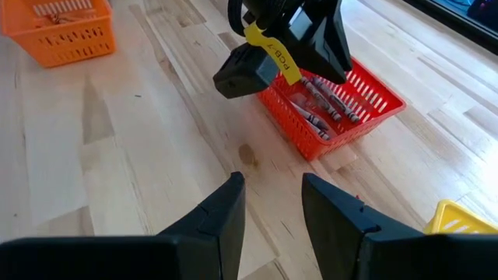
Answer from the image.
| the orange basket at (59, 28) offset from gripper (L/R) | Left by 24 centimeters. |
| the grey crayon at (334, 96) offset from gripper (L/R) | Right by 9 centimeters. |
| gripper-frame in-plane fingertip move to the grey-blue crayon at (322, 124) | Right by 7 centimeters, then down by 3 centimeters. |
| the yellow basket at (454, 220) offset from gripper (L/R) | Right by 14 centimeters. |
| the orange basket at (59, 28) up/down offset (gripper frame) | Up by 8 centimeters. |
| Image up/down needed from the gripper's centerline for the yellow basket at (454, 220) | Down. |
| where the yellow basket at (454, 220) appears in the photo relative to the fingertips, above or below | Below. |
